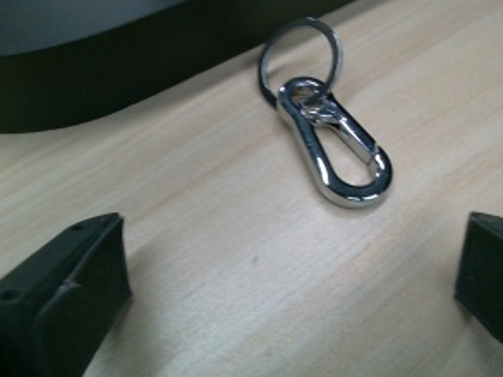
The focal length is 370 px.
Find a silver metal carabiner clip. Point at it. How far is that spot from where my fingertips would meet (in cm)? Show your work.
Where the fingertips would meet: at (287, 230), depth ≈ 11.4 cm
Silver metal carabiner clip: at (308, 115), depth ≈ 12.1 cm
Ahead = object depth - fingertip depth = 12.1 - 11.4 = 0.7 cm
Right of the fingertips ≈ 0.7 cm
Down from the fingertips ≈ -3.7 cm
Total distance = √(ahead² + right² + down²) = √(0.7² + 0.7² + (-3.7)²) = 3.8 cm
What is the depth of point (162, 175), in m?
0.12
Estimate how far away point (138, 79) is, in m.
0.12
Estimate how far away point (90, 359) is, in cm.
7.0
